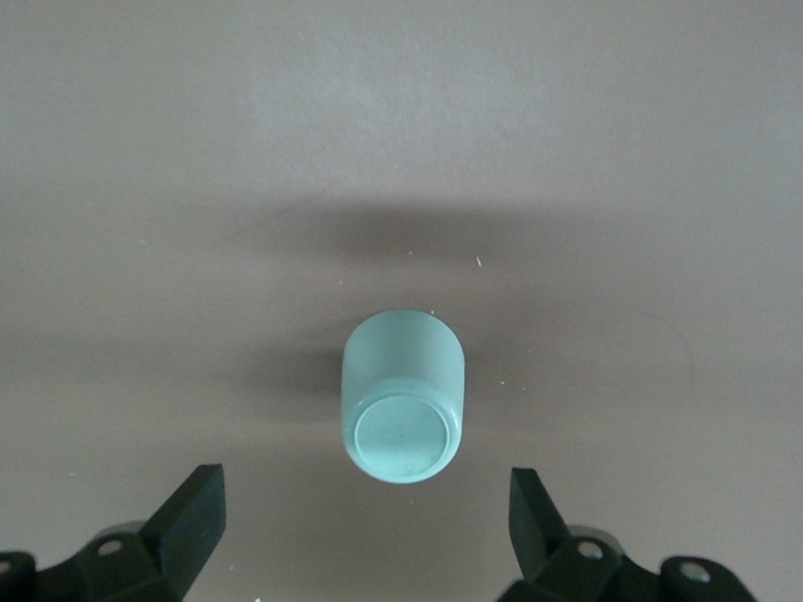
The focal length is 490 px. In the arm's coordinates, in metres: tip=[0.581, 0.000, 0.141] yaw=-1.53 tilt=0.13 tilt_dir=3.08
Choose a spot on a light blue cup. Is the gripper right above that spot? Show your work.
Light blue cup: at (403, 356)
Where the gripper would land: (380, 407)
Error right in the image ~ 0.009 m
Error up in the image ~ 0.011 m
Image right, in the arm's axes = (cos(yaw), sin(yaw)) = (cos(-1.53), sin(-1.53)) = (0.041, -0.999)
Image up, in the arm's axes = (-sin(yaw), cos(yaw)) = (0.999, 0.041)
Move = error right * image right + error up * image up = 0.009 * (0.041, -0.999) + 0.011 * (0.999, 0.041) = (0.011, -0.009) m
New position = tip + move = (0.581, 0.000) + (0.011, -0.009) = (0.592, -0.009) m
Distance to move = sqrt(0.011**2 + (-0.009)**2) = 0.014 m
Lined up (within 0.02 m)? 0.014 < 0.02, so yes
